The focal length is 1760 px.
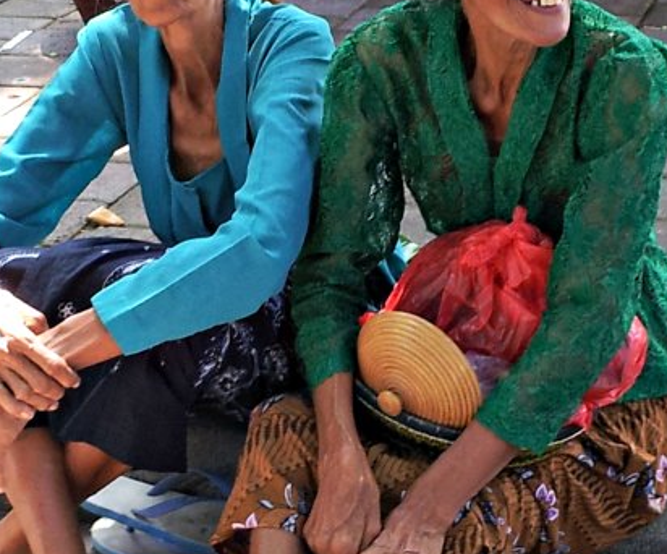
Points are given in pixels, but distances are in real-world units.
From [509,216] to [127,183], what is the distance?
185cm

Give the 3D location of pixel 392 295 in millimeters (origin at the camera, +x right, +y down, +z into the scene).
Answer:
(92, 29, 2740)

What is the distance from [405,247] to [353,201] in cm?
43

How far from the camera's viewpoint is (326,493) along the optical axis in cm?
258

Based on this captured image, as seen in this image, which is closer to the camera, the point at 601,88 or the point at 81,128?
the point at 601,88

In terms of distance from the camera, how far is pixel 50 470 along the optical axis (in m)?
2.75

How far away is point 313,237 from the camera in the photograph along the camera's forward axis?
9.28ft

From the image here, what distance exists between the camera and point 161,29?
9.57 ft

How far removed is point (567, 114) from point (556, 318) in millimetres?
306

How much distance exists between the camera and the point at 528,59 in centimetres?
264

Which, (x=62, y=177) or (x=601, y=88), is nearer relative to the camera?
(x=601, y=88)

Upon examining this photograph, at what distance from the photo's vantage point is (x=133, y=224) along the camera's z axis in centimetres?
413

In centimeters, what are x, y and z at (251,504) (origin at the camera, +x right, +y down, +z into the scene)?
(-12, 34, 261)

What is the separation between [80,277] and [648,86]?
0.95 m

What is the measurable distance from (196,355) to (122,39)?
1.93ft

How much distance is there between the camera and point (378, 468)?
8.70 ft

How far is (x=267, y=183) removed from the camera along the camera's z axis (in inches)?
107

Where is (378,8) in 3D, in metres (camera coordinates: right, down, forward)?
(0.14, -0.85, 5.56)

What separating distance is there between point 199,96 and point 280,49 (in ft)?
0.59

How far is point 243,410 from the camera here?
9.45 ft
